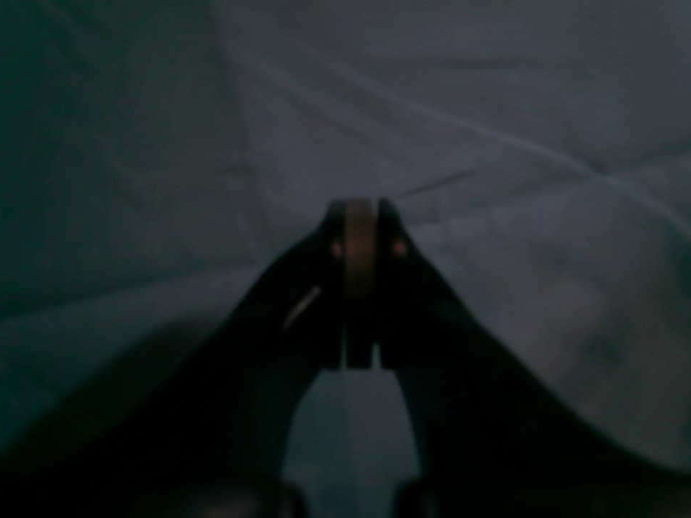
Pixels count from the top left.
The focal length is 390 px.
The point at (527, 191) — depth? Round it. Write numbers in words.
sixteen centimetres
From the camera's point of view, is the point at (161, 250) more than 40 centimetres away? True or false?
false
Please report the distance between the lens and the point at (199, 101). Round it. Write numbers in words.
sixteen centimetres
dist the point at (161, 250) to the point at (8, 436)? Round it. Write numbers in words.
eleven centimetres
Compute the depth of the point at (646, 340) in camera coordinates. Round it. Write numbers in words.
sixteen centimetres
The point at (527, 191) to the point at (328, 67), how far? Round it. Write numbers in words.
ten centimetres
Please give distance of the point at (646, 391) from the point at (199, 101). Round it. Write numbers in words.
twenty-three centimetres
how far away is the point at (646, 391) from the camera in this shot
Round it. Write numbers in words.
sixteen centimetres
